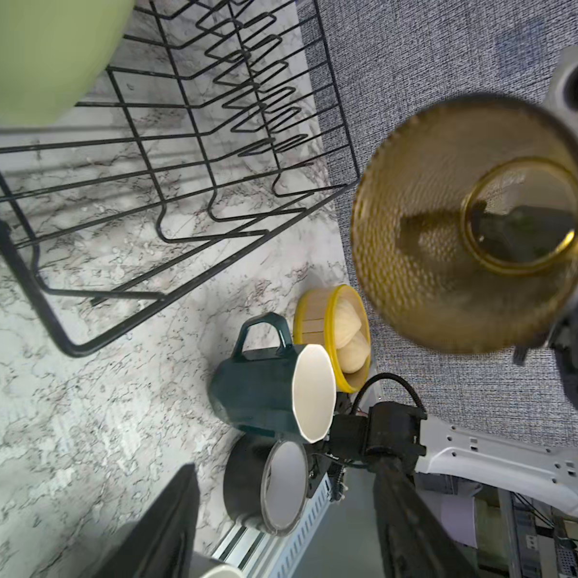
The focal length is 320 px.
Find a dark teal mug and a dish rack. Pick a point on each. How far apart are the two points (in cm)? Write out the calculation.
Dark teal mug: at (272, 388), depth: about 27.9 cm
Dish rack: at (234, 79), depth: about 43.6 cm
Gap across the image: about 35.4 cm
Depth gap = 43.6 - 27.9 = 15.7 cm
Total distance = sqrt(gap across the image^2 + depth gap^2) = sqrt(35.4^2 + 15.7^2) = 38.7 cm
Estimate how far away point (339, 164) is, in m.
0.733
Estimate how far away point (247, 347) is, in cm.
40.0
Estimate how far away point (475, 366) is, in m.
0.698
